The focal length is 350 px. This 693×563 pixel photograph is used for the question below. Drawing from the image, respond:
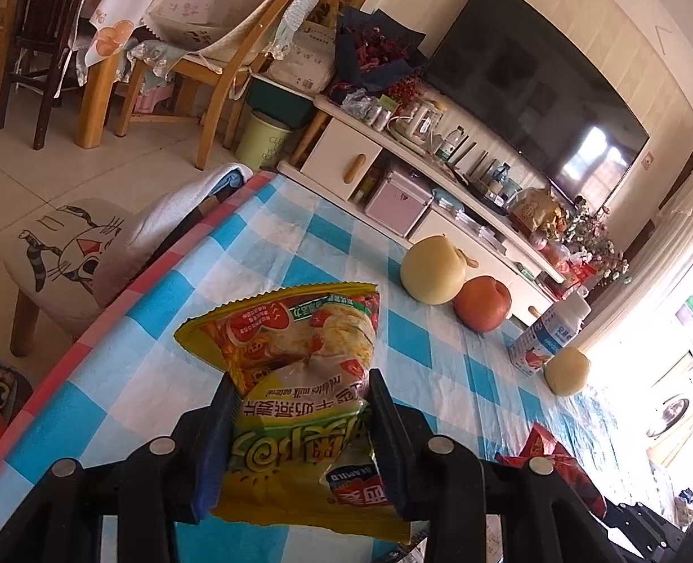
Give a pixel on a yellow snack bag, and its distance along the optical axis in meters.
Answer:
(296, 376), 0.103 meters

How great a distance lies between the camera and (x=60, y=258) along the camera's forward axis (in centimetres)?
36.6

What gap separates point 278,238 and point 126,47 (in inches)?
47.98

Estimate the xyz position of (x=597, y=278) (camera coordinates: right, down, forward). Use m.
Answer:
(1.433, -0.028, 1.576)

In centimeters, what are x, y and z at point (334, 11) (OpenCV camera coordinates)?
(-0.9, -128.4, 127.4)

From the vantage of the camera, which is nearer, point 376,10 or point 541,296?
point 376,10

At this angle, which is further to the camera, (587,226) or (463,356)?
(587,226)

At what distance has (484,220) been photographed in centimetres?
153.9

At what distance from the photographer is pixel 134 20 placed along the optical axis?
2.438ft

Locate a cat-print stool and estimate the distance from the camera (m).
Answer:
[66, 263], 0.367 m

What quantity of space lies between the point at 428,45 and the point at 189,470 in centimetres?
176.6

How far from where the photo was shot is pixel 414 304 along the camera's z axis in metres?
0.400

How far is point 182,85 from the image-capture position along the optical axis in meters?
1.475

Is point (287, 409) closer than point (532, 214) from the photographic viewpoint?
Yes

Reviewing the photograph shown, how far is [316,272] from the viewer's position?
1.095ft

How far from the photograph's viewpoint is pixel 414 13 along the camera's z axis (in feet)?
4.080

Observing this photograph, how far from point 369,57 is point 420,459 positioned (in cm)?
146.2

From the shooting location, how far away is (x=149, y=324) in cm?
18.2

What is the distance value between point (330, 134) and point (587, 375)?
4.092 ft
